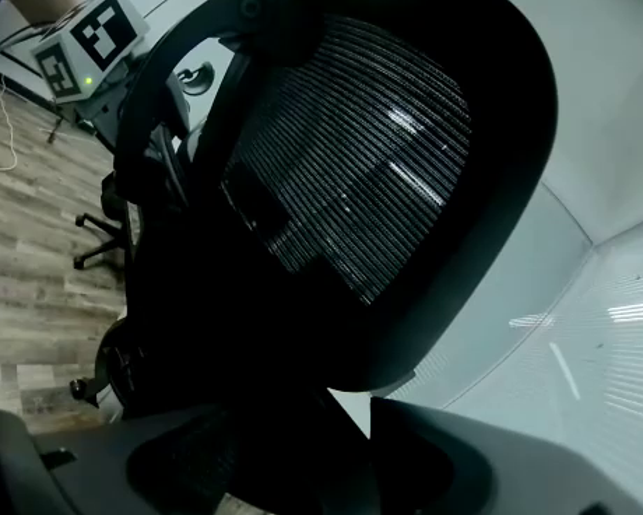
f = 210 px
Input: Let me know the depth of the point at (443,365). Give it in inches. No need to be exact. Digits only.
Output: 35
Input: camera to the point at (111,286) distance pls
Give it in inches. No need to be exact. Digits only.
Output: 36
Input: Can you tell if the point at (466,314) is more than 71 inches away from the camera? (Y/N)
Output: N
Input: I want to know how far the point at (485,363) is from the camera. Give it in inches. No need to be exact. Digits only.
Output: 32
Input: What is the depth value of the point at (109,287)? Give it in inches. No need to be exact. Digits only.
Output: 35
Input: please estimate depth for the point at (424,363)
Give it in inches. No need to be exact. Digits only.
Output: 36
